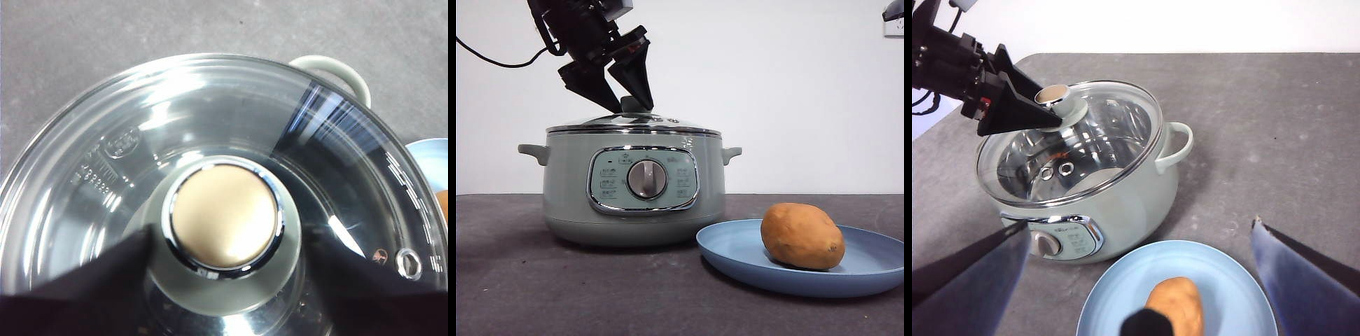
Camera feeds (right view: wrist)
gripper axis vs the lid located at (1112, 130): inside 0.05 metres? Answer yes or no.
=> No.
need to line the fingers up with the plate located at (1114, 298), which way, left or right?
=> My answer: left.
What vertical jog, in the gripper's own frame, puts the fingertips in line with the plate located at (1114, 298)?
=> That's 0.204 metres down, gripper frame.
